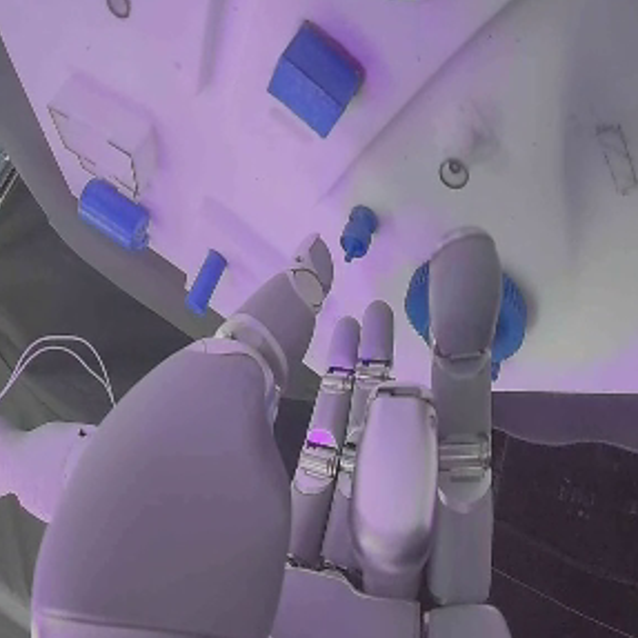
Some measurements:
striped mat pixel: Not found
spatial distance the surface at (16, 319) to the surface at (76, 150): 1302 mm
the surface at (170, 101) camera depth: 129 mm
